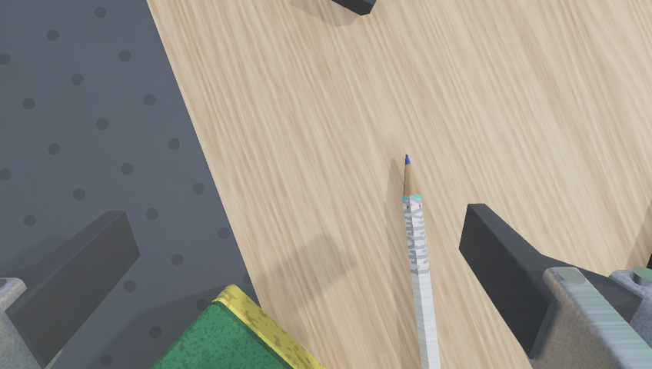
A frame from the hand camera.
| the point at [339, 84] camera depth | 13 cm |
| depth reading for the point at [44, 243] | 12 cm |
| camera-to-pencil at pixel [420, 271] distance | 12 cm |
| line length the pencil at pixel [420, 271] to the point at [536, 44] | 11 cm |
| d(the point at [6, 108], the point at [385, 93]) | 15 cm |
| distance between the point at [490, 31] and the point at [339, 84] | 7 cm |
| lens-to-point at [536, 44] distance | 14 cm |
